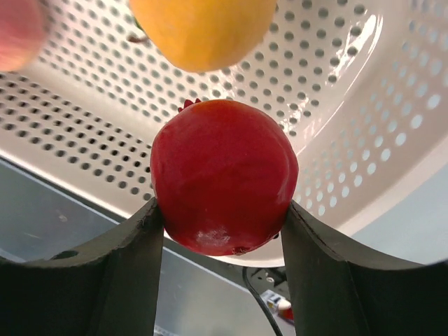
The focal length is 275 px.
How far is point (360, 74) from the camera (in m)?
0.18
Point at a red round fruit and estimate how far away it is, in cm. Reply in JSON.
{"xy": [224, 175], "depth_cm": 11.0}
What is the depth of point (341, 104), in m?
0.20
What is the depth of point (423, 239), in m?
0.27
